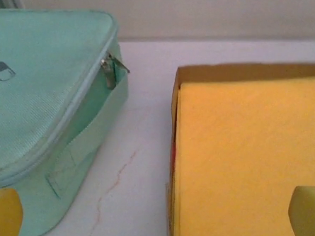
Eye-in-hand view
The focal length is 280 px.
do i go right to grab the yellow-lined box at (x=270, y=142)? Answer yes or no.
yes
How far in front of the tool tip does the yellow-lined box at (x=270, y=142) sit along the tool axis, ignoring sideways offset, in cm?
15.6 centimetres
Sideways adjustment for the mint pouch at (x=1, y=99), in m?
0.136 metres left
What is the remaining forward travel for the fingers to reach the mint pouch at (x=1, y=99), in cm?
15.4 centimetres
